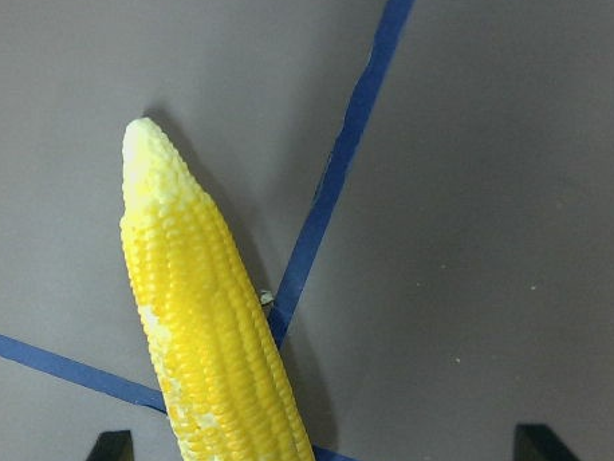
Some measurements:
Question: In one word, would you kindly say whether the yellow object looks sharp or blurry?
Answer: Sharp

Question: From the camera, how far is pixel x=121, y=323? Round it.
Answer: 11in

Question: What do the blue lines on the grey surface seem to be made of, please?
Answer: Blue tape

Question: How far is the corn seen at x=219, y=350 located from pixel x=58, y=232? Round it.
Answer: 4in

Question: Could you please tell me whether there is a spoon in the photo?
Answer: No, there is no spoon in view.

Question: how far apart pixel x=291, y=169 and pixel x=113, y=12
Round it.
Answer: 4in

Question: I'm trying to tell which is farther from the camera, pixel x=58, y=232 or the corn seen at x=219, y=350.
Answer: pixel x=58, y=232

